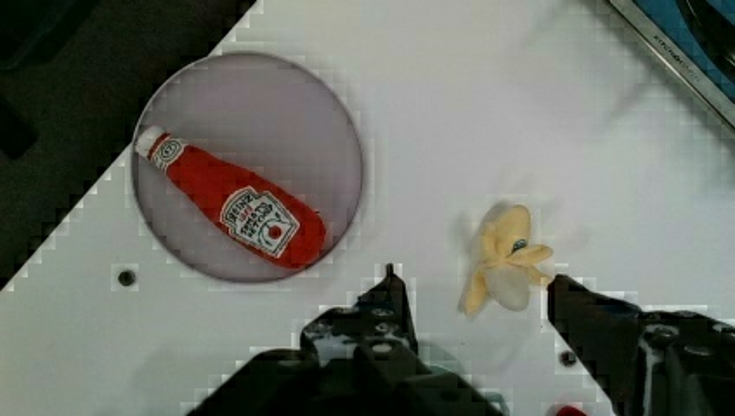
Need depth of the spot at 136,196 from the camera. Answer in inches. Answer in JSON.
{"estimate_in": 22.5}
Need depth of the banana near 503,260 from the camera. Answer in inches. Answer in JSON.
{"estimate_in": 23.1}
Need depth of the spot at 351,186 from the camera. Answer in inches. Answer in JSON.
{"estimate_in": 22.7}
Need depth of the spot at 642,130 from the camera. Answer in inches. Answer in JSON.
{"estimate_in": 23.4}
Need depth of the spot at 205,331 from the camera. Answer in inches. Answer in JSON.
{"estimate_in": 22.9}
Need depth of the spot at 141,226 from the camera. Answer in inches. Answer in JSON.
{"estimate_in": 22.8}
